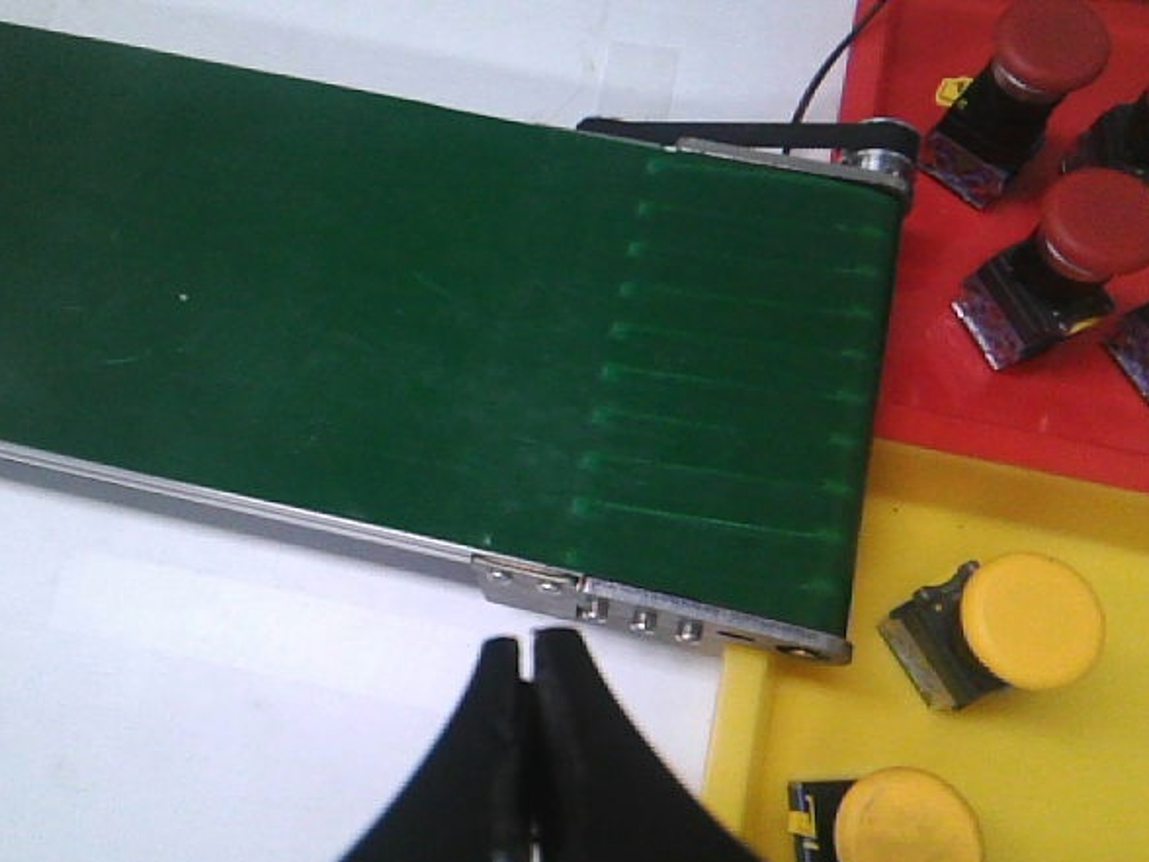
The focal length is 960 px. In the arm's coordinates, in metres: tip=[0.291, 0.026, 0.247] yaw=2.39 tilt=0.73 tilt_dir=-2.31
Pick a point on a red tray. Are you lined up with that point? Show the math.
Red tray: at (1065, 415)
Going straight down, the gripper lands at: (553, 777)
Error right in the picture ≈ 0.194 m
Error up in the picture ≈ 0.128 m
Picture right, in the arm's axes = (cos(yaw), sin(yaw)) = (cos(2.39), sin(2.39)) = (-0.731, 0.683)
Picture up, in the arm's axes = (-sin(yaw), cos(yaw)) = (-0.683, -0.731)
Move = error right · picture right + error up · picture up = 0.194 · (-0.731, 0.683) + 0.128 · (-0.683, -0.731) = (-0.229, 0.039) m
New position = tip + move = (0.291, 0.026) + (-0.229, 0.039) = (0.062, 0.065) m
Length of the move = √((-0.229)² + 0.039²) = 0.232 m
Lined up (within 0.02 m)? 0.232 ≥ 0.02, so no
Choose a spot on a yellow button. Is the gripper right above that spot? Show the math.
Yellow button: at (1030, 616)
Going straight down, the gripper lands at: (553, 777)
Error right in the picture ≈ 0.133 m
Error up in the picture ≈ 0.039 m
Picture right, in the arm's axes = (cos(yaw), sin(yaw)) = (cos(2.39), sin(2.39)) = (-0.731, 0.683)
Picture up, in the arm's axes = (-sin(yaw), cos(yaw)) = (-0.683, -0.731)
Move = error right · picture right + error up · picture up = 0.133 · (-0.731, 0.683) + 0.039 · (-0.683, -0.731) = (-0.124, 0.062) m
New position = tip + move = (0.291, 0.026) + (-0.124, 0.062) = (0.167, 0.088) m
Length of the move = √((-0.124)² + 0.062²) = 0.139 m
Lined up (within 0.02 m)? 0.139 ≥ 0.02, so no
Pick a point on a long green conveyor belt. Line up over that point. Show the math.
Long green conveyor belt: at (579, 356)
Going straight down, the gripper lands at: (553, 777)
Error right in the picture ≈ 0.011 m
Error up in the picture ≈ 0.126 m
Picture right, in the arm's axes = (cos(yaw), sin(yaw)) = (cos(2.39), sin(2.39)) = (-0.731, 0.683)
Picture up, in the arm's axes = (-sin(yaw), cos(yaw)) = (-0.683, -0.731)
Move = error right · picture right + error up · picture up = 0.011 · (-0.731, 0.683) + 0.126 · (-0.683, -0.731) = (-0.094, -0.085) m
New position = tip + move = (0.291, 0.026) + (-0.094, -0.085) = (0.197, -0.059) m
Length of the move = √((-0.094)² + (-0.085)²) = 0.127 m
Already lined up (within 0.02 m)? 0.127 ≥ 0.02, so no
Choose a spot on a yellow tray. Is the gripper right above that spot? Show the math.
Yellow tray: at (1052, 767)
Going straight down, the gripper lands at: (553, 777)
Error right in the picture ≈ 0.166 m
Error up in the picture ≈ 0.004 m
Picture right, in the arm's axes = (cos(yaw), sin(yaw)) = (cos(2.39), sin(2.39)) = (-0.731, 0.683)
Picture up, in the arm's axes = (-sin(yaw), cos(yaw)) = (-0.683, -0.731)
Move = error right · picture right + error up · picture up = 0.166 · (-0.731, 0.683) + 0.004 · (-0.683, -0.731) = (-0.124, 0.110) m
New position = tip + move = (0.291, 0.026) + (-0.124, 0.110) = (0.167, 0.136) m
Length of the move = √((-0.124)² + 0.110²) = 0.166 m
Lined up (within 0.02 m)? 0.166 ≥ 0.02, so no
